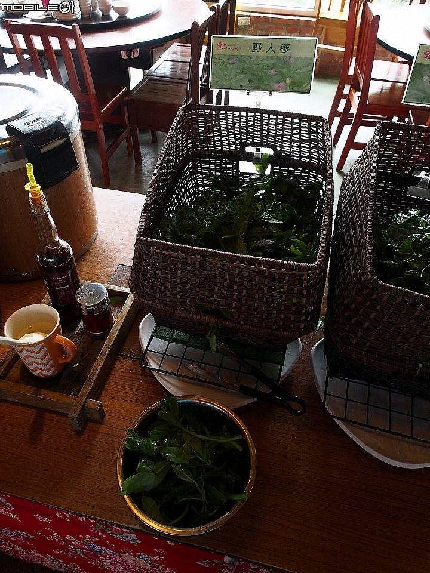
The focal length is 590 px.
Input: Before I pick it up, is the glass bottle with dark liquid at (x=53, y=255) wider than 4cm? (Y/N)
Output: Y
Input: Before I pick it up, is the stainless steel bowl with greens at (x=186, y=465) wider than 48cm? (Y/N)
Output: N
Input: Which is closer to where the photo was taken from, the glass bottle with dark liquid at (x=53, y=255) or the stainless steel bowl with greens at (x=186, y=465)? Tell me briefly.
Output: The stainless steel bowl with greens, I think.
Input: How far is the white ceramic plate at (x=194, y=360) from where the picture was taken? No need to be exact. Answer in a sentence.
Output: The white ceramic plate at (x=194, y=360) sits about 104cm away.
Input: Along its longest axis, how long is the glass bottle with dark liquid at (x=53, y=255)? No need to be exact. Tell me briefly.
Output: About 28cm, I think.
